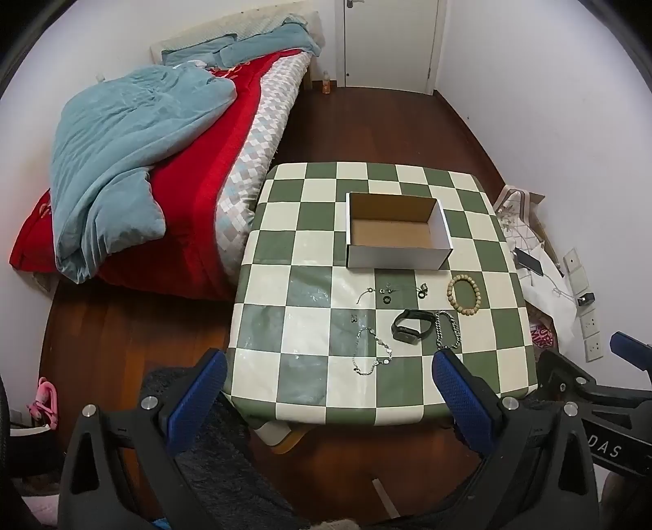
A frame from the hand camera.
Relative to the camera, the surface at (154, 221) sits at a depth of 448 mm.
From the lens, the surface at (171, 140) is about 538 mm away.
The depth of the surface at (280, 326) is 406 mm.
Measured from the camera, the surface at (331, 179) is 570 mm away.
